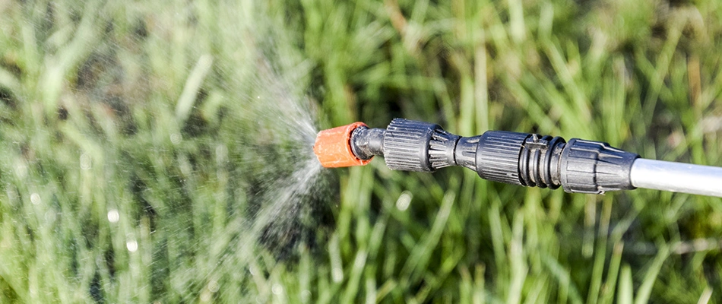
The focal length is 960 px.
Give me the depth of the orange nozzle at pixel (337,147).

Approx. 44.6 centimeters

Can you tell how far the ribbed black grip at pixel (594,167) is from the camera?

Approx. 37.7 centimeters

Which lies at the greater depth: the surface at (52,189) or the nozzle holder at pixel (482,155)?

The surface at (52,189)

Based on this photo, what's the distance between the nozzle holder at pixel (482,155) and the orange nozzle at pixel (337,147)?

Approx. 7.6 centimeters

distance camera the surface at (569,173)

Approx. 38.2 centimeters

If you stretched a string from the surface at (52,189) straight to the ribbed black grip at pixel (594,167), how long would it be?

Approx. 25.6 centimeters

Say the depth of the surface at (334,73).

Approx. 59.5 centimeters

